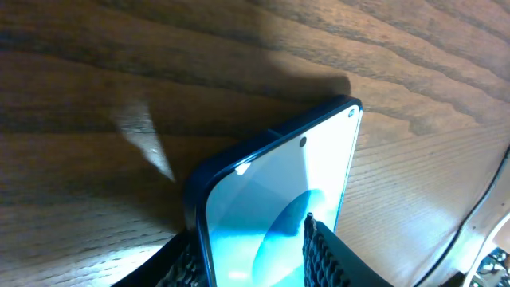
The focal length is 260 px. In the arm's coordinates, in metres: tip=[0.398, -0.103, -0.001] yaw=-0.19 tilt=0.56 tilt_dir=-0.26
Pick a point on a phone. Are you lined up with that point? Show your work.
Phone: pixel (272, 180)
Where the gripper would land: (254, 235)
Gap right in the picture ≈ 0.004 m
Gap up in the picture ≈ 0.026 m
Picture right, in the arm's axes = (cos(yaw), sin(yaw)) = (cos(-0.19), sin(-0.19)) = (0.982, -0.189)
Picture up, in the arm's axes = (-sin(yaw), cos(yaw)) = (0.189, 0.982)
Move = gap right × picture right + gap up × picture up = 0.004 × (0.982, -0.189) + 0.026 × (0.189, 0.982) = (0.009, 0.025) m
Goal = tip + move = (0.398, -0.103) + (0.009, 0.025) = (0.407, -0.078) m
Distance to move = √(0.009² + 0.025²) = 0.027 m
Lined up (within 0.02 m)? 0.027 ≥ 0.02, so no
